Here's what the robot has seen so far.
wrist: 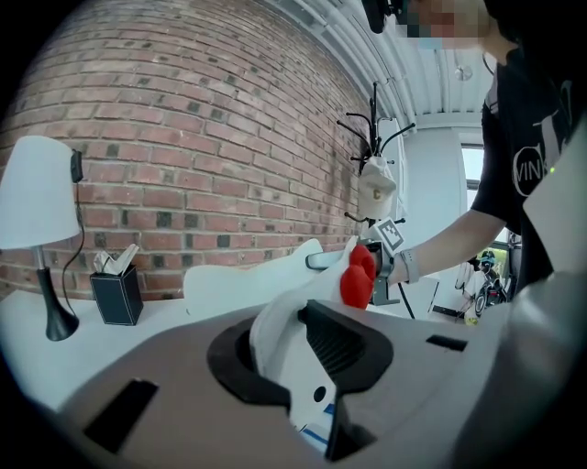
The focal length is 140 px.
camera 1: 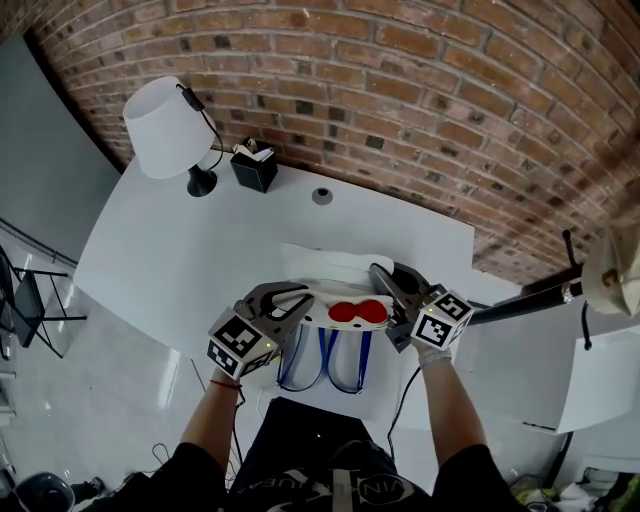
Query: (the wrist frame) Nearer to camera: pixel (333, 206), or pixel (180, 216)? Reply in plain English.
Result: Closer: pixel (180, 216)
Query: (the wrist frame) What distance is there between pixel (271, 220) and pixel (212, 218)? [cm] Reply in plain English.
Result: 21.8 centimetres
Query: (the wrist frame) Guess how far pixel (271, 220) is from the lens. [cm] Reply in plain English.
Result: I'd estimate 53.7 centimetres.
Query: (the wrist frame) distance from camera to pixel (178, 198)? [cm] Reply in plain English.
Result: 31.5 centimetres.
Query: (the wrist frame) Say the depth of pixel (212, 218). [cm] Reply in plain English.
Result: The camera is 39.0 centimetres from pixel (212, 218).
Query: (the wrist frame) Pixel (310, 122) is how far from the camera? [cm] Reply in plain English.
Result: It's about 60.1 centimetres away.
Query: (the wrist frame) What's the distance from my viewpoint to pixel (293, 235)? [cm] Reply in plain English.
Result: Pixel (293, 235) sits about 62.7 centimetres away.
